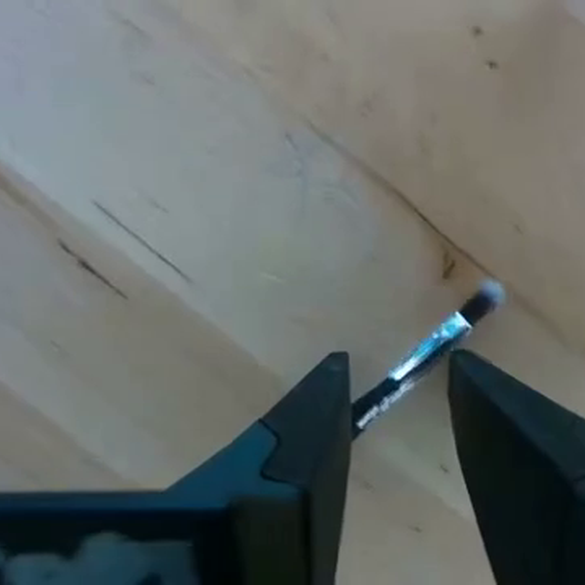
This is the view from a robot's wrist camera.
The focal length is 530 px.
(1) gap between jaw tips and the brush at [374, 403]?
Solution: 0.009 m
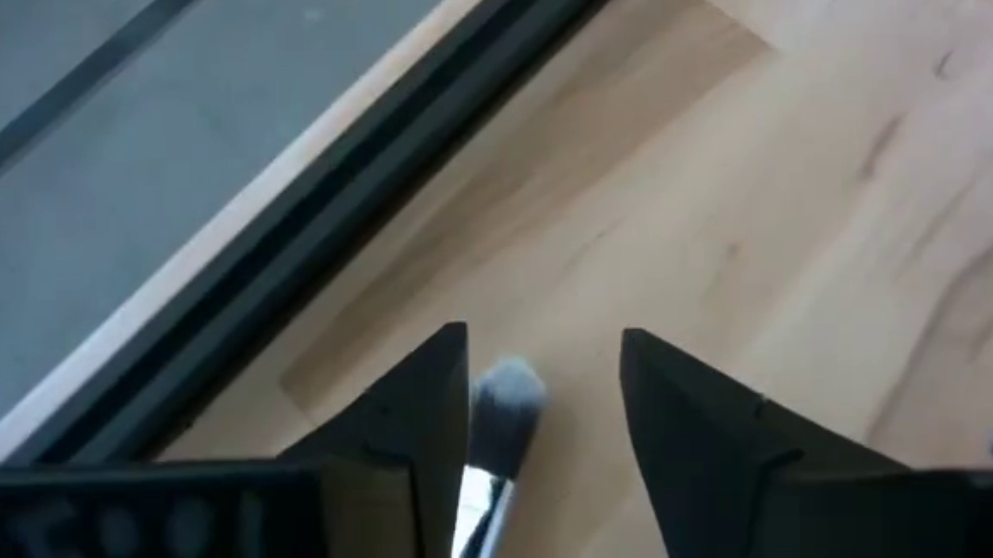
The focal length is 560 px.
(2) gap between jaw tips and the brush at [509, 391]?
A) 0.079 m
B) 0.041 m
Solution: B) 0.041 m
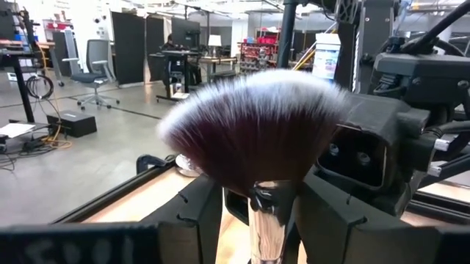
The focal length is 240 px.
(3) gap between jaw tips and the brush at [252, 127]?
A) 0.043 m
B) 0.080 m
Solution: A) 0.043 m
